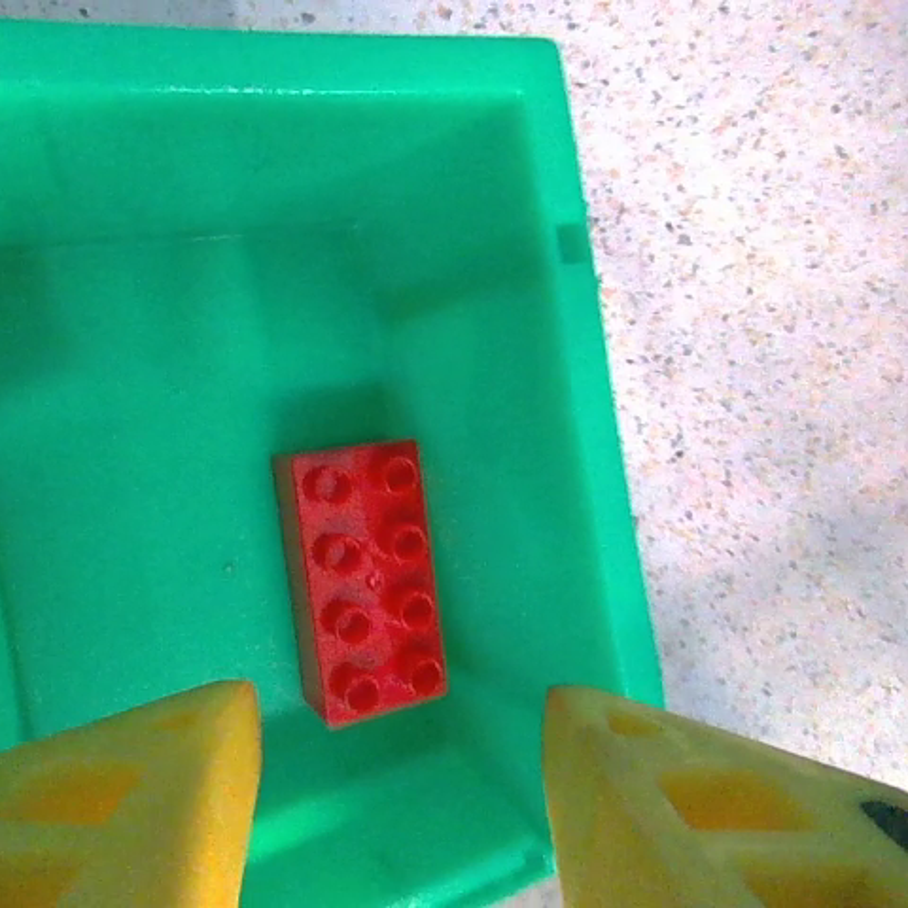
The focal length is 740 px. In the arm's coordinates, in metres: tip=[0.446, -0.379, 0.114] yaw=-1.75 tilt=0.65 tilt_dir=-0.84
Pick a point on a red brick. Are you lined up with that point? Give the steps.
Red brick: pixel (364, 581)
Where the gripper would land if it went straight down: (238, 602)
Offset right in the image ≈ 0.025 m
Offset up in the image ≈ 0.007 m
Image right, in the arm's axes = (cos(yaw), sin(yaw)) = (cos(-1.75), sin(-1.75)) = (-0.178, -0.984)
Image up, in the arm's axes = (-sin(yaw), cos(yaw)) = (0.984, -0.178)
Move = offset right × image right + offset up × image up = 0.025 × (-0.178, -0.984) + 0.007 × (0.984, -0.178) = (0.002, -0.026) m
Target = tip + move = (0.446, -0.379) + (0.002, -0.026) = (0.448, -0.405) m
Distance to move = √(0.002² + (-0.026)²) = 0.026 m
Lined up (within 0.02 m)? 0.026 ≥ 0.02, so no
